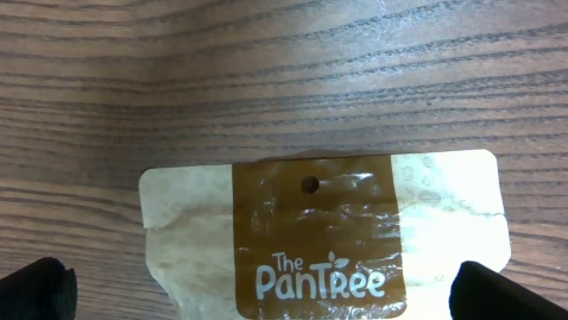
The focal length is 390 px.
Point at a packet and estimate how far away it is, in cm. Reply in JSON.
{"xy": [307, 251], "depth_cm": 16.1}
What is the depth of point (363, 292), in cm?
15.7
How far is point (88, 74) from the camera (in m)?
0.168
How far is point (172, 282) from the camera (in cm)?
18.1
